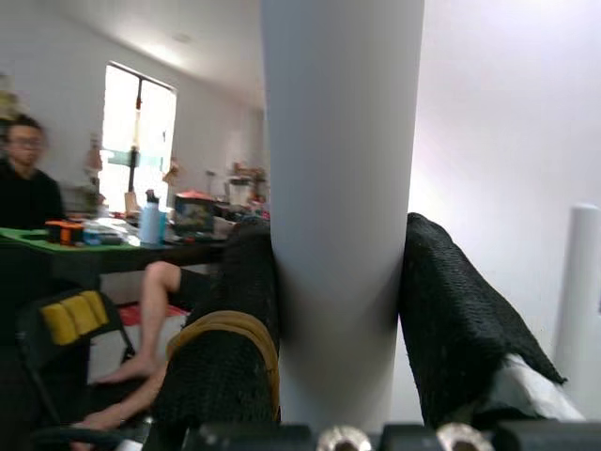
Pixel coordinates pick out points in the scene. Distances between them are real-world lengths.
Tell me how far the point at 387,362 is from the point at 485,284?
1.19 inches

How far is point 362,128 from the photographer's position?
0.066m

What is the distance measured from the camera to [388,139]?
68 millimetres

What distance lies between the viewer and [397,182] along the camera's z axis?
7.2 centimetres

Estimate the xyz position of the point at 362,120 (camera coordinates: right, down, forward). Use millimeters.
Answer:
(11, -17, 66)

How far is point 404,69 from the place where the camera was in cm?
6.6

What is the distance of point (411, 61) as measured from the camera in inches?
2.64

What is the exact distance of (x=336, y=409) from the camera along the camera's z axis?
0.286 ft

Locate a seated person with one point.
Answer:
[23, 179]

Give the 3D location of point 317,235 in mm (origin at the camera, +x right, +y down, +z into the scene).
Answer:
(4, 3, 73)

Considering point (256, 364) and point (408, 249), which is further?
point (408, 249)

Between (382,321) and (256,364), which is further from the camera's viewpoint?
(382,321)

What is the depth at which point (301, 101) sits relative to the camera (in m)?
0.067

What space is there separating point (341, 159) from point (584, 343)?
47.8 centimetres

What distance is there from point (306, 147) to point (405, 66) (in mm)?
22

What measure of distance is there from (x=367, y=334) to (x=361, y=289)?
1.2 centimetres

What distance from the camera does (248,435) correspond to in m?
0.055
